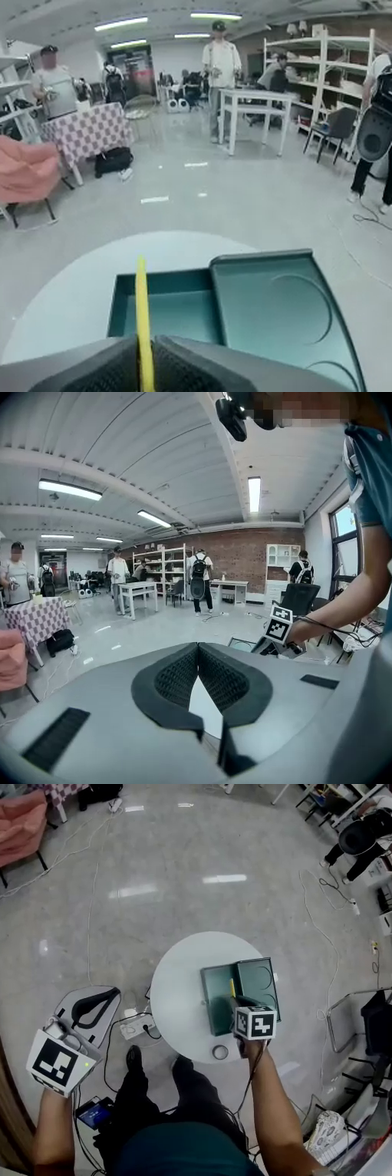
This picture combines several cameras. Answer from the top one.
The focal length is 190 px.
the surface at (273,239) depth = 1.48 meters
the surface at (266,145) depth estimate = 3.43 meters
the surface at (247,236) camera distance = 1.48 meters
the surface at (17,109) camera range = 2.60 meters
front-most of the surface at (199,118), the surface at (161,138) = the surface at (161,138)
